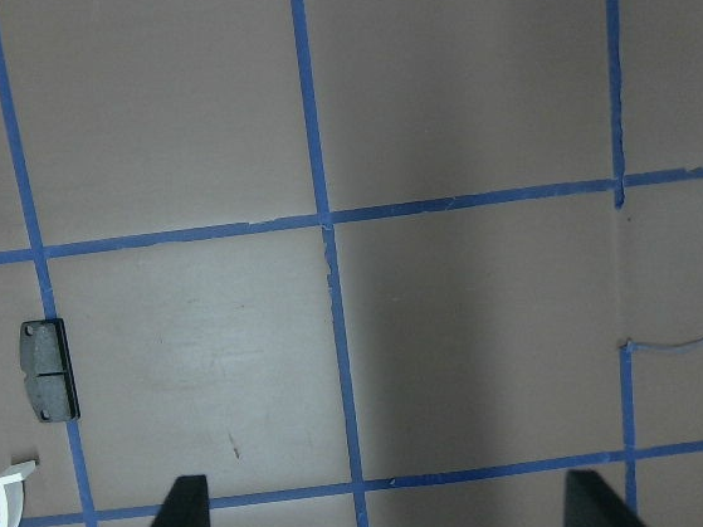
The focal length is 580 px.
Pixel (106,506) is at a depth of 51.0 centimetres.
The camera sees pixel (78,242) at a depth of 47.6 centimetres.
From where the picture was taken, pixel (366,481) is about 51.3 centimetres away.
